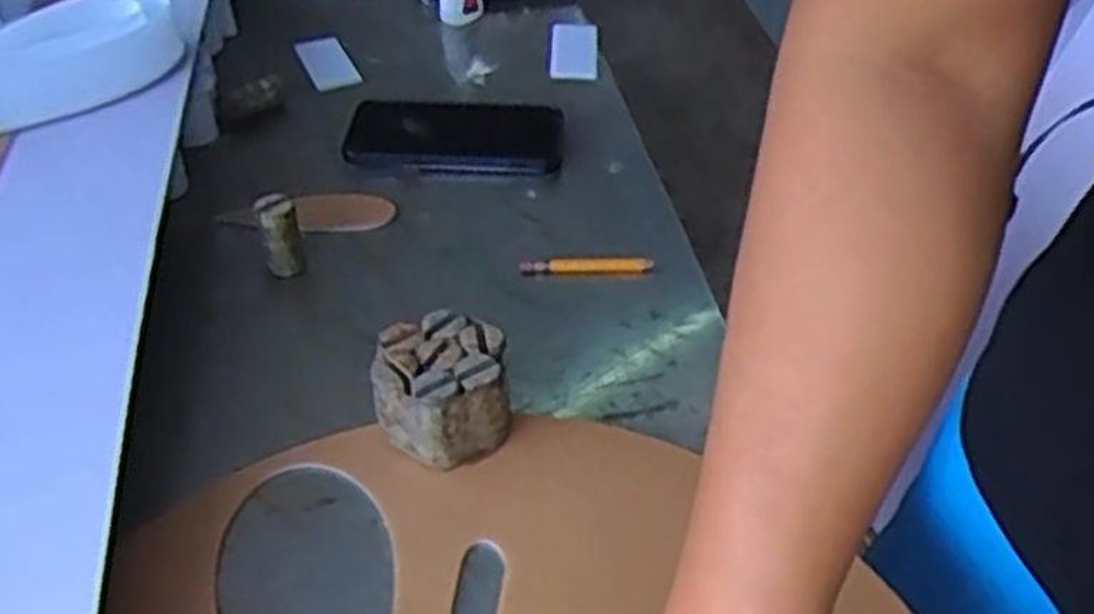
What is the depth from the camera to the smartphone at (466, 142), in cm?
81.0
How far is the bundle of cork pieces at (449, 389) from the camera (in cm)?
58.0
